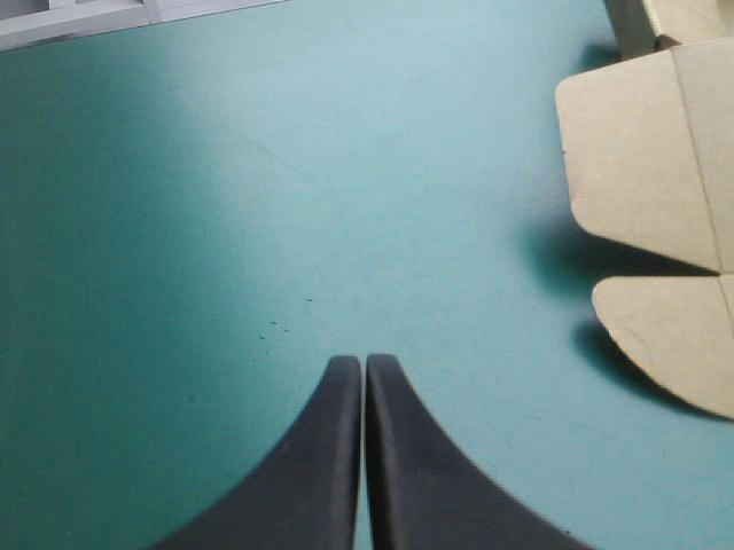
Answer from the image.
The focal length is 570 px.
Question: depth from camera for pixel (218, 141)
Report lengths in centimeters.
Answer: about 52.9 centimeters

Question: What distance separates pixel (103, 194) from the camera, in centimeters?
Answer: about 49.0 centimeters

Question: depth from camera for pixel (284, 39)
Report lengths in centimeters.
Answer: about 62.8 centimeters

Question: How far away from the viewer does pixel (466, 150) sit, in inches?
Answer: about 20.2 inches

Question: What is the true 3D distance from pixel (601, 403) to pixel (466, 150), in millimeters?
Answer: about 246 millimeters

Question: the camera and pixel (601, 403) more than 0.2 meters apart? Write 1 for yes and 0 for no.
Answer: 1

